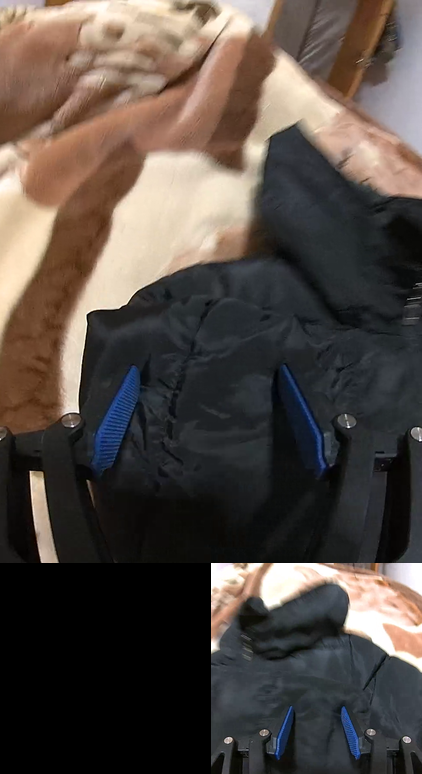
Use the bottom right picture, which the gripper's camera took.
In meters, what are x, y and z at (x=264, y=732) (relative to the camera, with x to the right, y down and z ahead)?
(-0.035, 0.042, 0.071)

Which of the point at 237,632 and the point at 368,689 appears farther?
the point at 237,632

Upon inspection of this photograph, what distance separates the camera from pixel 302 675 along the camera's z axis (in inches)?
6.09

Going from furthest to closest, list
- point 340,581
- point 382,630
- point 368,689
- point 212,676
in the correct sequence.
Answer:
point 340,581, point 382,630, point 212,676, point 368,689

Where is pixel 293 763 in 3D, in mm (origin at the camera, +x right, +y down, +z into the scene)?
(-21, 84, 86)

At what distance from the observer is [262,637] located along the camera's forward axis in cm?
18.4

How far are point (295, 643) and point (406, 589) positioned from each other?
2.392 ft

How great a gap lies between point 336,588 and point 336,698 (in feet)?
0.570

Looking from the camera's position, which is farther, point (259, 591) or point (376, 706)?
point (259, 591)

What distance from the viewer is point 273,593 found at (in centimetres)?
38.9

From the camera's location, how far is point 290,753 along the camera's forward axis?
9.3 cm

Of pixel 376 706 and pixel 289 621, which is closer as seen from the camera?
pixel 376 706

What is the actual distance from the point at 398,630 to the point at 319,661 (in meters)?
0.239

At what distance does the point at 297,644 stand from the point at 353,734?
13.9 centimetres

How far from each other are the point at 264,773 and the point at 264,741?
25 millimetres

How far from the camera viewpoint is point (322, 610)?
167mm

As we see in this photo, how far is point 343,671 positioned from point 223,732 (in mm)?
173

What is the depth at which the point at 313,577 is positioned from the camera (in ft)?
1.389

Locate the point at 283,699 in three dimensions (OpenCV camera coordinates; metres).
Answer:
(-0.037, 0.034, 0.132)

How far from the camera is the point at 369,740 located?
6.3 centimetres

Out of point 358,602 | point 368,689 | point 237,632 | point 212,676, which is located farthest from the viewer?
point 358,602

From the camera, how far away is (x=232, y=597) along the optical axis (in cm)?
39.6

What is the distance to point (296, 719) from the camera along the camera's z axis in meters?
0.116
